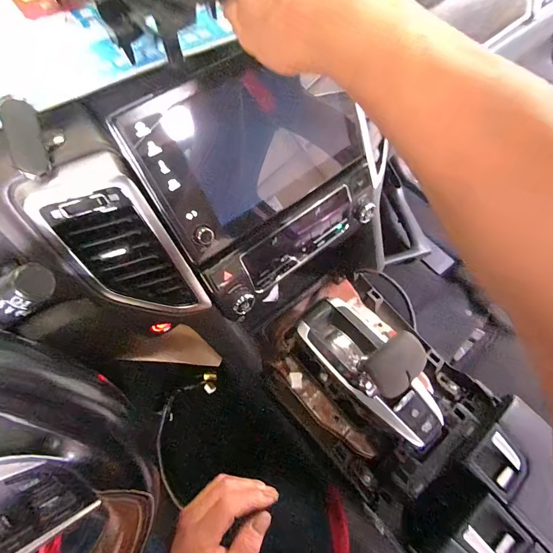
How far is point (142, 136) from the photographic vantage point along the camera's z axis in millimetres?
254

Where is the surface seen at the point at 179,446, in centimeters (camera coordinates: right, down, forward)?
(-23.6, 41.6, 80.1)

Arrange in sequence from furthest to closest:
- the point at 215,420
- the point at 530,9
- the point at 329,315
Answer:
the point at 215,420
the point at 530,9
the point at 329,315

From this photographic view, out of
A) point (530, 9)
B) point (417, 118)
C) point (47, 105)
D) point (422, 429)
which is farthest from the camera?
point (530, 9)

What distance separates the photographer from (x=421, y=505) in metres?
0.402

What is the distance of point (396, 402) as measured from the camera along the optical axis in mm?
417

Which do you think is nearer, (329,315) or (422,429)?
(422,429)

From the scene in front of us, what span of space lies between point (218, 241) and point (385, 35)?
210mm

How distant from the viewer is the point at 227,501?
0.985 feet

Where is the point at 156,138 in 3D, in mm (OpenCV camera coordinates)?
(-95, -110, 260)

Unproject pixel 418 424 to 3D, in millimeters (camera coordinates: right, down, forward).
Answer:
(174, 181, 401)

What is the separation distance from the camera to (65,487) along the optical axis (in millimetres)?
207

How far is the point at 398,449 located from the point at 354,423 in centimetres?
7.7

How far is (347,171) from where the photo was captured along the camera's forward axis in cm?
37.1

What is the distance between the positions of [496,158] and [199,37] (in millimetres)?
278

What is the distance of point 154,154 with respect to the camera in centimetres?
26.4

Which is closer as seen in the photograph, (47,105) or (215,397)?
(47,105)

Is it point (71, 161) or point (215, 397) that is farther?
point (215, 397)

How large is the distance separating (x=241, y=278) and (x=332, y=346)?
206 mm

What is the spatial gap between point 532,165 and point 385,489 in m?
0.430

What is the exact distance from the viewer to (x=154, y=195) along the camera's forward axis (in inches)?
10.89

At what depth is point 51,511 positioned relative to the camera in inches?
8.15

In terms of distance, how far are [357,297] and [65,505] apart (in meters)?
0.451
